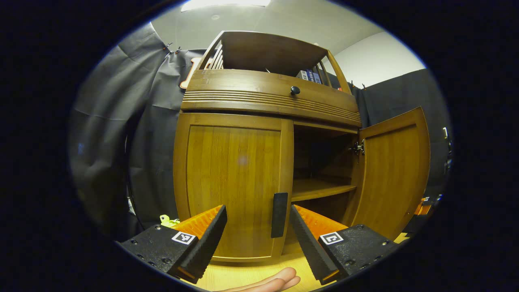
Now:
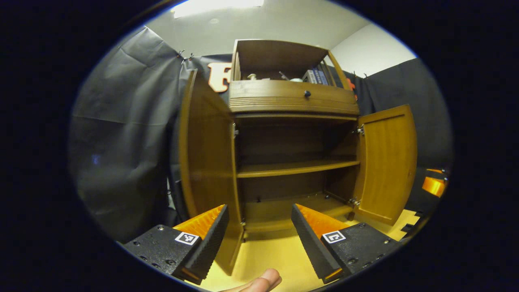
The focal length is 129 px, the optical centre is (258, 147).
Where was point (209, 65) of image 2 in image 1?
[192, 59]
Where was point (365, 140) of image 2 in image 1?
[365, 159]
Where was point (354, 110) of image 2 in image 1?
[354, 120]
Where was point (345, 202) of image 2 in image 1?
hidden
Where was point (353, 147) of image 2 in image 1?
[349, 167]
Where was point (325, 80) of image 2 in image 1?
[320, 82]
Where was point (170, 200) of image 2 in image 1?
[130, 206]
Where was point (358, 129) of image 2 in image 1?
[358, 146]
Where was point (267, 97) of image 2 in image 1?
[234, 90]
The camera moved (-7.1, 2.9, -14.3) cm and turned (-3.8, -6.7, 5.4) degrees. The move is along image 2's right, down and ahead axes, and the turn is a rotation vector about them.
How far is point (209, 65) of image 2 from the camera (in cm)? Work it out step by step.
Same point in image 1: (192, 59)
Lens distortion: too large to triangulate
Estimated depth ≈ 75.9 cm
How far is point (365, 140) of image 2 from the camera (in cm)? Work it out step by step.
Same point in image 1: (365, 159)
Lens distortion: too large to triangulate
Estimated depth ≈ 40.3 cm
